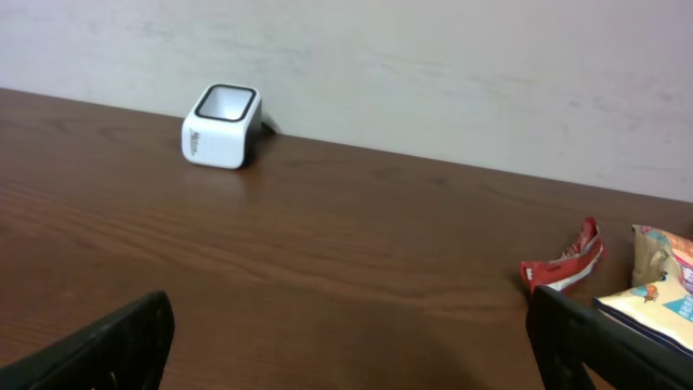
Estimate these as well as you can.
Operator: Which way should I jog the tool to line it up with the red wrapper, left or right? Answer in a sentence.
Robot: Compared with the jaws, the red wrapper is off to the right.
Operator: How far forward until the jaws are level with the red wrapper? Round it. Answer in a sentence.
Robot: Depth-wise, along the approach, the red wrapper lies in front of the fingers by 9 inches.
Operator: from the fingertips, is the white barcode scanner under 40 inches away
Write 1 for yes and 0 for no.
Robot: 1
